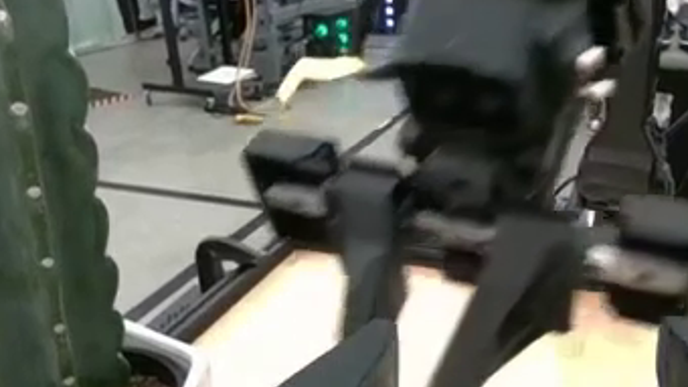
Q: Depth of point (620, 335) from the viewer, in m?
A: 0.573 m, roughly.
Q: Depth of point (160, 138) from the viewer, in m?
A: 4.129 m, roughly.
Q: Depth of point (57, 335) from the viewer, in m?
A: 0.301 m, roughly.
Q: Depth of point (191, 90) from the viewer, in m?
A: 4.778 m, roughly.
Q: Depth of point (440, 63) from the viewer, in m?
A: 0.214 m, roughly.
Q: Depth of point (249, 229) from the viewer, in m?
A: 2.833 m, roughly.
